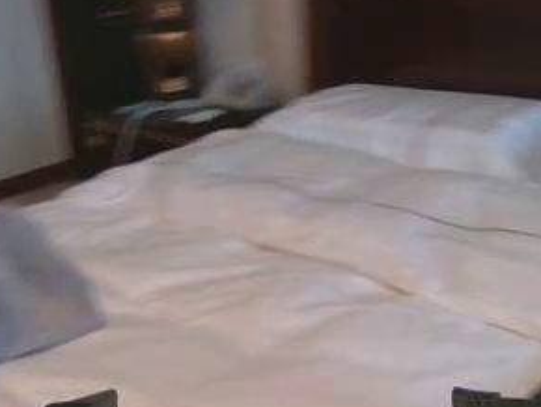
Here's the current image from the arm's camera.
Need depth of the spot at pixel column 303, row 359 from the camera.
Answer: 98.7 cm
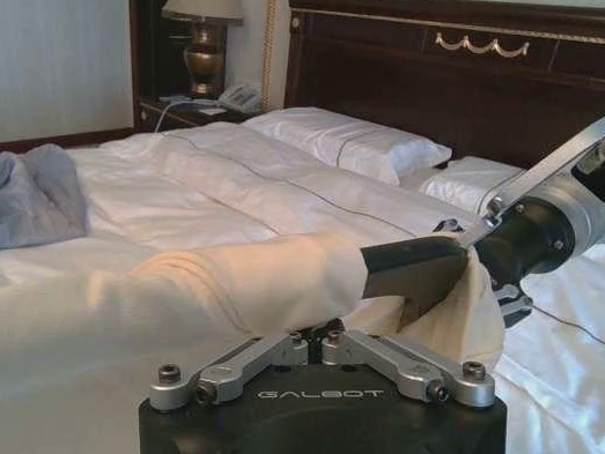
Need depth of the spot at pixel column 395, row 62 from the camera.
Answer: 195.3 cm
